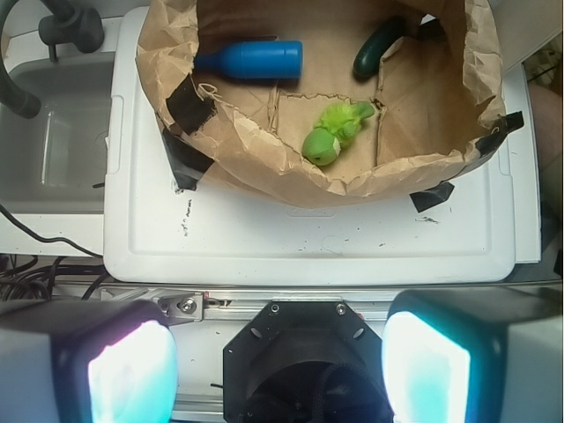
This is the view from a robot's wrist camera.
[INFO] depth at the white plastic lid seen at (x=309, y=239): 0.284 m.
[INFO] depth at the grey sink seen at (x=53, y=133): 0.320 m.
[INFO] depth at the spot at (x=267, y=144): 0.159 m.
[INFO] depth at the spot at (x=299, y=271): 0.281 m.
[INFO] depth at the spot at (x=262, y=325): 0.256 m.
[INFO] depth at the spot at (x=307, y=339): 0.228 m.
